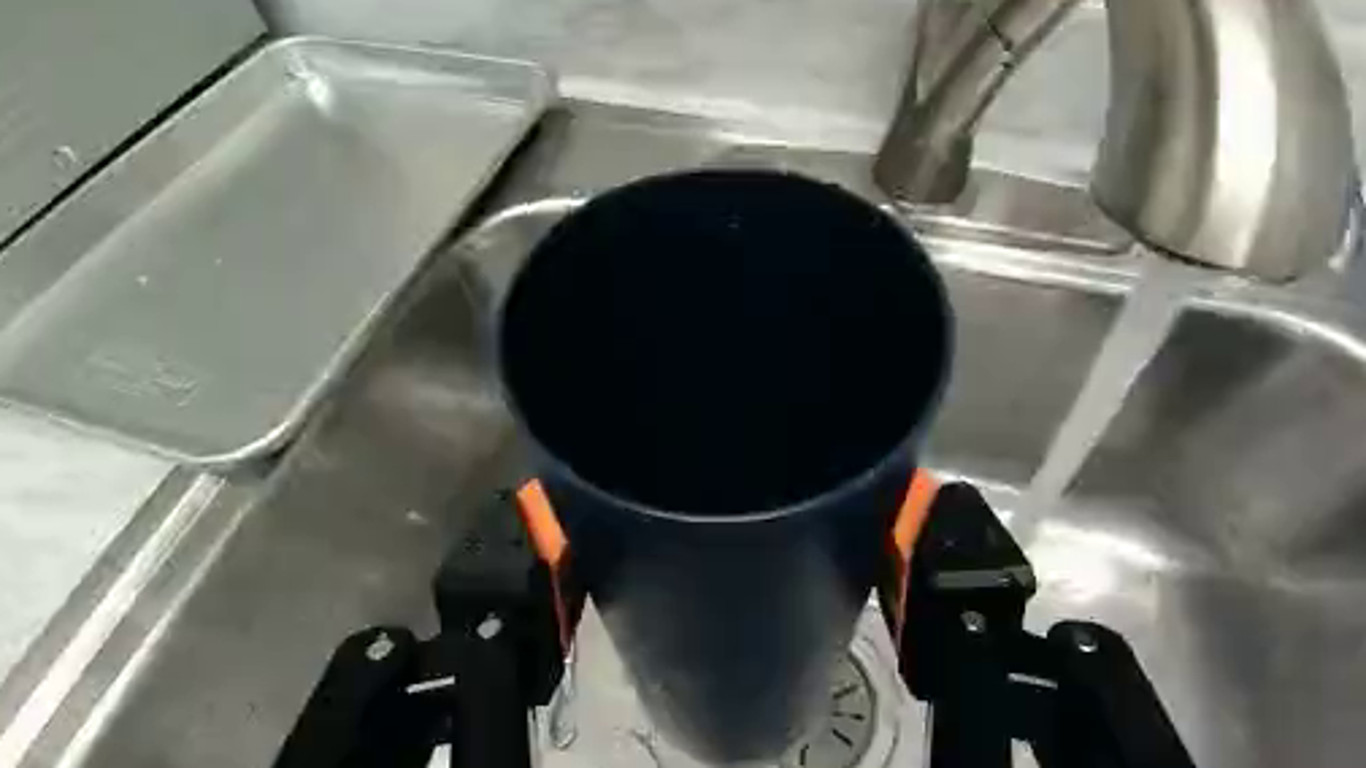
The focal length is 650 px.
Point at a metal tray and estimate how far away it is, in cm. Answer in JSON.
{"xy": [179, 309], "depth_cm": 35.1}
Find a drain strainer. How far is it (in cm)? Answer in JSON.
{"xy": [837, 761], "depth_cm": 40.8}
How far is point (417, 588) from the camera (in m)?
0.40
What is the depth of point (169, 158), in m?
0.41
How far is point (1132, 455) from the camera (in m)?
0.43
